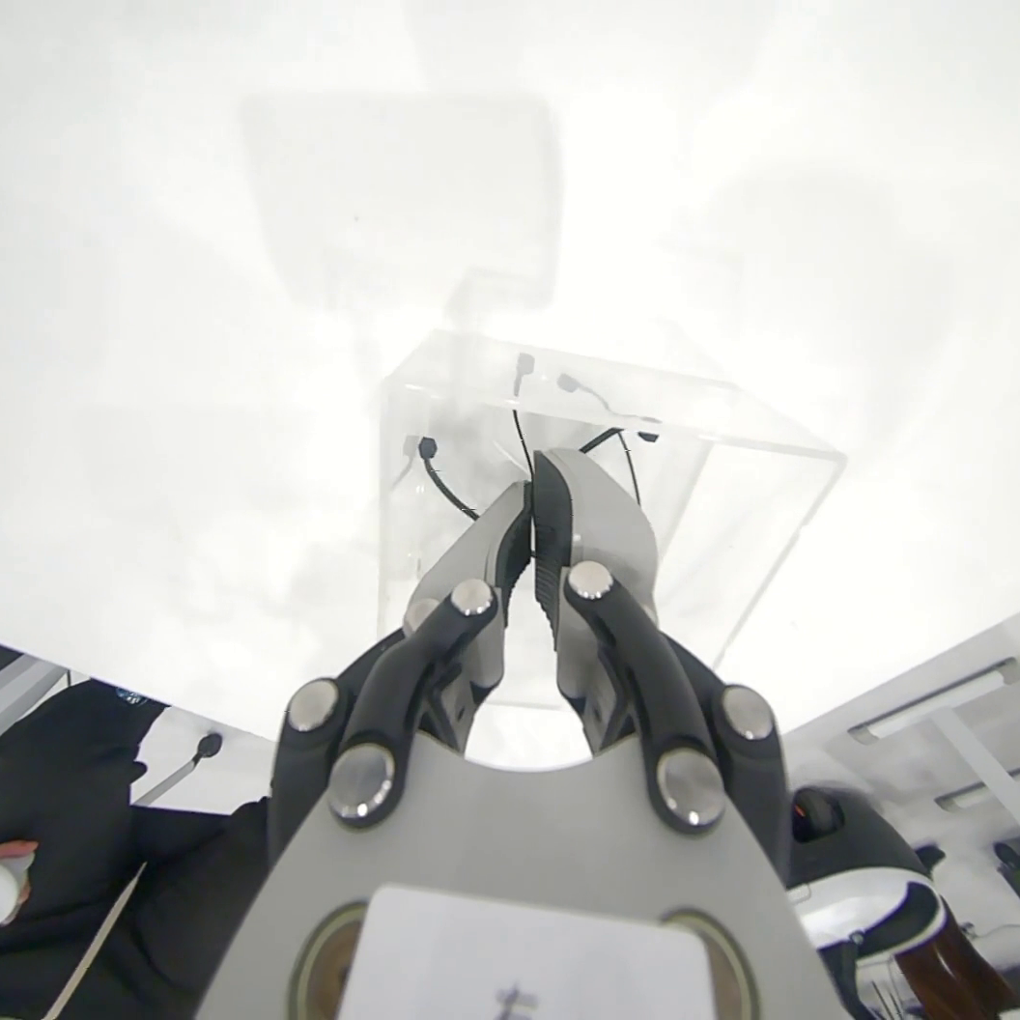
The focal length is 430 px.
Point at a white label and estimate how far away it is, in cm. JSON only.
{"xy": [435, 954], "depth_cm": 4.2}
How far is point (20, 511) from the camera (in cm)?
13.8
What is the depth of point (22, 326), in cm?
11.0
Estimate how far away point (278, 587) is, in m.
0.158
